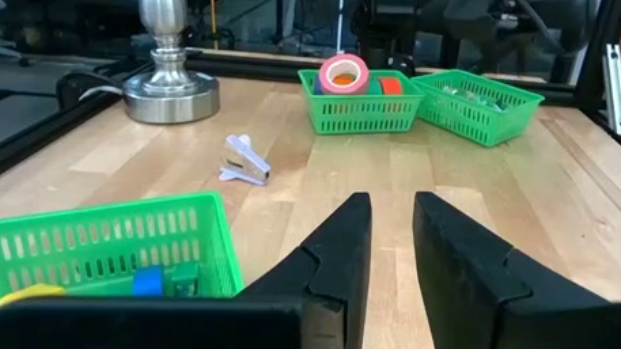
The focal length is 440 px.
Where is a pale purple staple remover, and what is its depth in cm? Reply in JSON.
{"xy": [243, 162], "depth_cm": 45.5}
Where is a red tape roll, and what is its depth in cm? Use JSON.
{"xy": [344, 75], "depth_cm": 57.1}
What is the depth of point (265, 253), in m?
0.36
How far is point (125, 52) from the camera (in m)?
3.16
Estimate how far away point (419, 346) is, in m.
0.29
